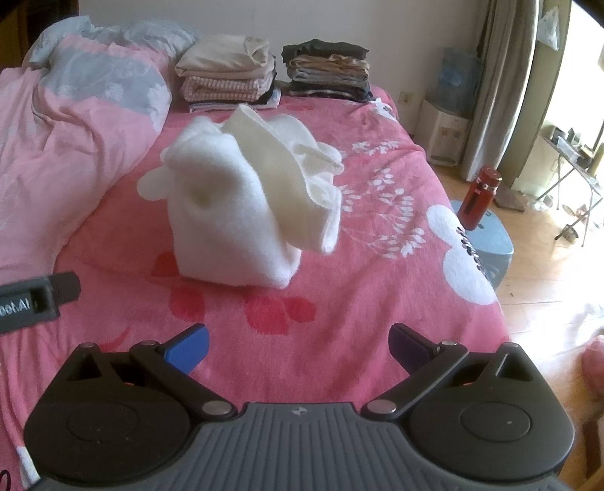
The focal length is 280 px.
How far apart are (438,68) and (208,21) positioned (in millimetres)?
1338

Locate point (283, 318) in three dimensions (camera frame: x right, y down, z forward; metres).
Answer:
(-0.019, 0.063, 0.300)

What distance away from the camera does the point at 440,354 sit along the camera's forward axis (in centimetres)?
8.1

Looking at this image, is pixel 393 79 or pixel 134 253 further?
pixel 393 79

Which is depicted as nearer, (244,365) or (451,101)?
(244,365)

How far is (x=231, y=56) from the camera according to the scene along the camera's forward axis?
59.3 centimetres

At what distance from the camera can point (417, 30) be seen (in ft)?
3.577

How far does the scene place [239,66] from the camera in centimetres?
59.0

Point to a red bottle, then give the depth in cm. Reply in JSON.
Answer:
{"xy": [481, 198], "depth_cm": 67.5}

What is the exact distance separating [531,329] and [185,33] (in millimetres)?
1610

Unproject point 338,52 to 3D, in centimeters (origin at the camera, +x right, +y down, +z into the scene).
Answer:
(10.3, -58.1, 64.7)

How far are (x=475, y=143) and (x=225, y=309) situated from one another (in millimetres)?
1517

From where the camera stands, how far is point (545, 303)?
2.956 feet

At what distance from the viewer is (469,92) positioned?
3.775 feet

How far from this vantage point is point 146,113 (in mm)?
507

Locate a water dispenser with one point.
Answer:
(446, 132)

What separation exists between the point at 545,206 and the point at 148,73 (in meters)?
2.078

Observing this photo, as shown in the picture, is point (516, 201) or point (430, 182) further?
point (516, 201)

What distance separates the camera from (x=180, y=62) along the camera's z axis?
0.562 metres
